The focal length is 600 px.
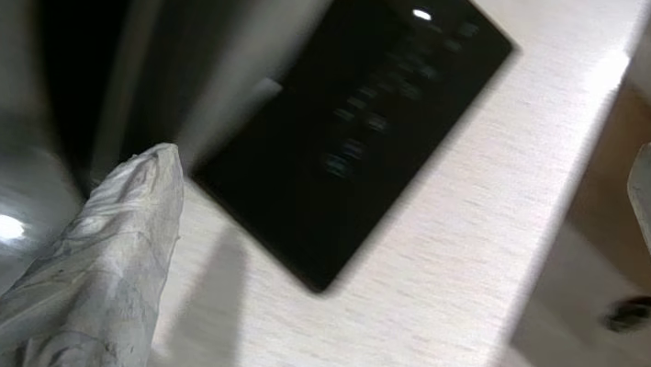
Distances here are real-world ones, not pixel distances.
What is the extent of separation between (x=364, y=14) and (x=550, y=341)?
1325 mm

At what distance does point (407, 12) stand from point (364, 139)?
0.426 feet

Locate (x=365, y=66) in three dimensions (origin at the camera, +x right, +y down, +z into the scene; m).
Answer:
(0.027, -0.077, 0.393)

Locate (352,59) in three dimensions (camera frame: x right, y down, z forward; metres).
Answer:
(0.018, -0.081, 0.390)

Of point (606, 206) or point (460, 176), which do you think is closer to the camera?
point (460, 176)

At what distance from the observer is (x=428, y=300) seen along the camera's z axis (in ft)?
1.099

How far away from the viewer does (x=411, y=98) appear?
40.1 centimetres

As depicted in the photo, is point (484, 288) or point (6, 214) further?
point (484, 288)

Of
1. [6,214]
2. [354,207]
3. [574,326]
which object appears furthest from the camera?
[574,326]

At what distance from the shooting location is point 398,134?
1.248ft

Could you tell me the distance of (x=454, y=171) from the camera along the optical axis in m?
0.394

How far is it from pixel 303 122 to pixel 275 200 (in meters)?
0.056

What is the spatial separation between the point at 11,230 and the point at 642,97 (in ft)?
8.182

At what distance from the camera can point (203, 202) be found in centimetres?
29.7

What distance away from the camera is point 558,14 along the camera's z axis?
22.13 inches

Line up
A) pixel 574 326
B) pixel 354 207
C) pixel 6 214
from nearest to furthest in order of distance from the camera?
1. pixel 6 214
2. pixel 354 207
3. pixel 574 326

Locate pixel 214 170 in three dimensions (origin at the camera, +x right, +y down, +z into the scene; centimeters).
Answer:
(-5.6, -0.7, 30.6)

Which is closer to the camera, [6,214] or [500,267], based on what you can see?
[6,214]

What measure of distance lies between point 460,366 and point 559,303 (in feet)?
4.563

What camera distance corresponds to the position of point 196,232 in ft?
0.948

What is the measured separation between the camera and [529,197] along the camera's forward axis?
420 millimetres

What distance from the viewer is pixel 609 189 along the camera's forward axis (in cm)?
192.2

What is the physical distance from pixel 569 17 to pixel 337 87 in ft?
1.052
